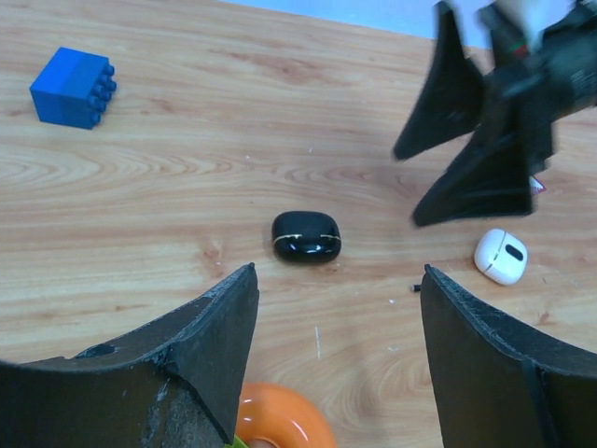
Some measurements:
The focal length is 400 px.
Question: Estimate depth: the point at (145, 79). In cm, please.
Answer: 41.9 centimeters

Question: Would the point at (119, 56) be farther from the viewpoint than the point at (150, 337)?
Answer: Yes

Question: From this vantage point, how far off is the point at (429, 295)? In cm, please.
Answer: 12.9 centimeters

Question: From where the camera is, is the point at (473, 252) the more distant one compared to the point at (581, 206)?
Answer: No

Question: Can you tell how far the point at (186, 236) is from the camera? In cm, please.
Answer: 31.2 centimeters

